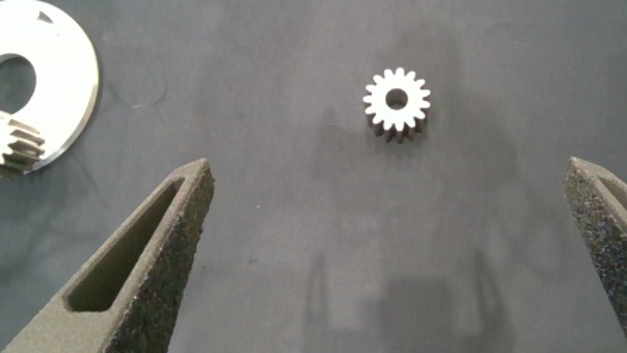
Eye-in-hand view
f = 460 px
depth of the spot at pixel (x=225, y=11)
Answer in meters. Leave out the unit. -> 0.349
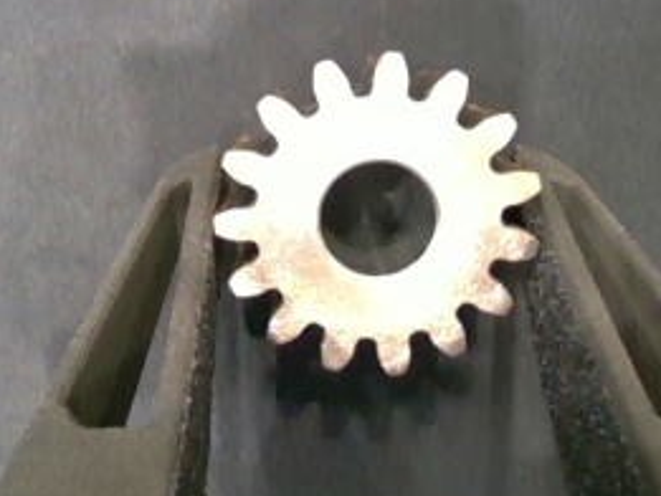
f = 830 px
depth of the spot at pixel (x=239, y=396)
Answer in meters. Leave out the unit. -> 0.135
